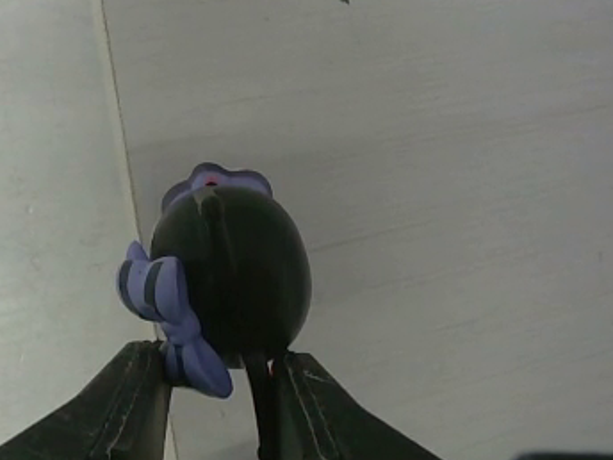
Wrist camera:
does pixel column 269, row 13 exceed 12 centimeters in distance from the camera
Yes.
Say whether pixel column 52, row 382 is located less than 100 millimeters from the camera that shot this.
No.
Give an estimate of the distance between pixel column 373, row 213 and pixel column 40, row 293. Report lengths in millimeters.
~116 millimeters.
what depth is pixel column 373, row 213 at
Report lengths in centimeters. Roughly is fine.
~20 centimeters.
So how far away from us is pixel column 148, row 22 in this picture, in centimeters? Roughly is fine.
~16 centimeters.
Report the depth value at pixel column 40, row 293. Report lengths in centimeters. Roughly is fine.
~23 centimeters.
